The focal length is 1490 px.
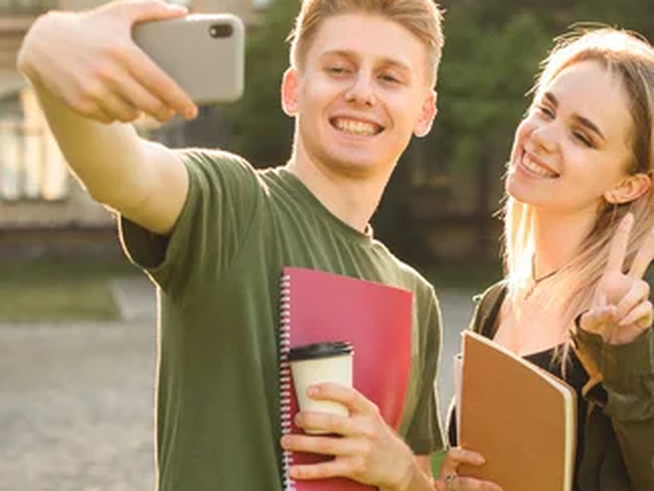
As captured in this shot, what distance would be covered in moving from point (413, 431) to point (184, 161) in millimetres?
851

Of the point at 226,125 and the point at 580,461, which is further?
the point at 226,125

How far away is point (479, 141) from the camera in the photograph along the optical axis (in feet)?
98.2

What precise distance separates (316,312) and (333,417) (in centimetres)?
18

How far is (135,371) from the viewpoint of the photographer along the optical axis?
1672 cm

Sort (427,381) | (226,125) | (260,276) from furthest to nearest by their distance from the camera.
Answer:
(226,125) > (427,381) > (260,276)

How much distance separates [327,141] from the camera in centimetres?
263

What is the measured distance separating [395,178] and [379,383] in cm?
3237

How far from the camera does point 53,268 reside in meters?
35.3

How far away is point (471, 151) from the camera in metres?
29.5

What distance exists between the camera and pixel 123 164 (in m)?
2.11

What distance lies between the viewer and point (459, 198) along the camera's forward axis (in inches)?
1547

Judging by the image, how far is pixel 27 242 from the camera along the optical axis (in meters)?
37.5

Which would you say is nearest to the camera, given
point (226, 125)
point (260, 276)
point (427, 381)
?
point (260, 276)

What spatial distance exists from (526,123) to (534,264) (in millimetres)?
296

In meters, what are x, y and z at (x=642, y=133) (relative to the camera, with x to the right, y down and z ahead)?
(0.59, -0.21, 2.82)

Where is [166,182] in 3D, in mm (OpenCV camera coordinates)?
(-244, -96, 2253)

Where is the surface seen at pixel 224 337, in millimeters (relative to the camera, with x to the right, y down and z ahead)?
(-170, 152, 2463)

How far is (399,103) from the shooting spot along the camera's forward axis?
2.65 metres

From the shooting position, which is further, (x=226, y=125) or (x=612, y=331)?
(x=226, y=125)

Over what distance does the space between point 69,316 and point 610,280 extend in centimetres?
2251

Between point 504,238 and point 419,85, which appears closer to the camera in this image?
point 419,85

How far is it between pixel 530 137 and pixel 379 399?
607mm
